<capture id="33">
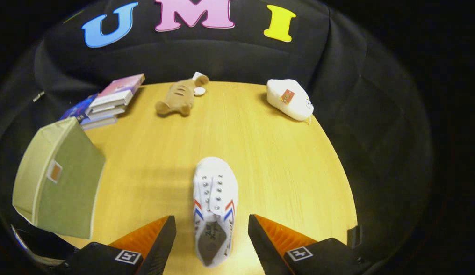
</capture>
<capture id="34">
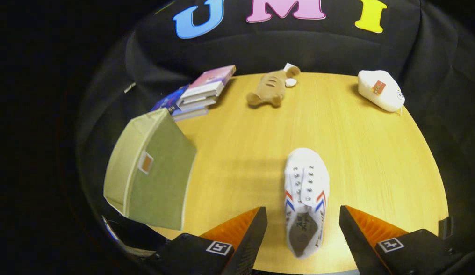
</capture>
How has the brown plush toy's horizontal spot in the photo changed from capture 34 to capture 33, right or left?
left

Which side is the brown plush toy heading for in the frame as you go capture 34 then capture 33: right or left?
left

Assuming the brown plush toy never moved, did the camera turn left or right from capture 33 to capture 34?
left

